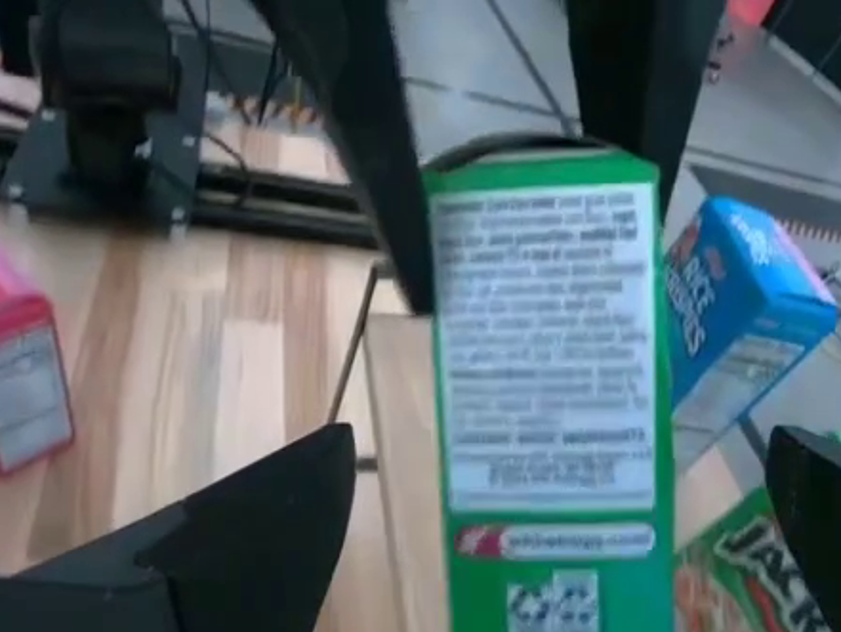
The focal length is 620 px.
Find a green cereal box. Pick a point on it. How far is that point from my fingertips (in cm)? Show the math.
Where the fingertips would meet: at (566, 452), depth ~ 10.9 cm
Green cereal box: at (552, 363), depth ~ 10.4 cm
Ahead = object depth - fingertip depth = 10.4 - 10.9 = -0.5 cm
Right of the fingertips ~ -0.3 cm
Down from the fingertips ~ -1.6 cm
Straight-line distance = sqrt(ahead**2 + right**2 + down**2) = sqrt((-0.5)**2 + (-0.3)**2 + (-1.6)**2) = 1.7 cm
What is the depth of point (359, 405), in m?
0.470
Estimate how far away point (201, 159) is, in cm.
56.6
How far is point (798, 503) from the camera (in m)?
0.096
